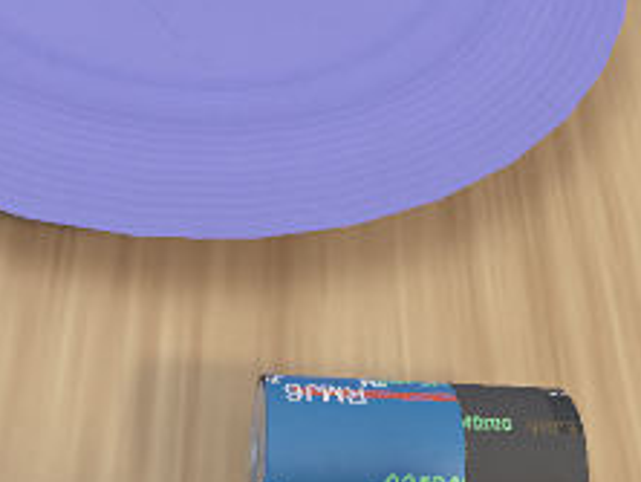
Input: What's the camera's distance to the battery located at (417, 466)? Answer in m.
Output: 0.192 m, roughly.
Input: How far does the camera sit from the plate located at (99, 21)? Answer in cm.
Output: 27.4 cm from the camera.
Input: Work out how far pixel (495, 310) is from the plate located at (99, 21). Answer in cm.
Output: That's roughly 12.4 cm.
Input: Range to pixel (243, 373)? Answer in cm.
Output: It's about 23.2 cm away.
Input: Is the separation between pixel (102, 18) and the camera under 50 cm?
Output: yes
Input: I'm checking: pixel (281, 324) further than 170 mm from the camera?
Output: yes
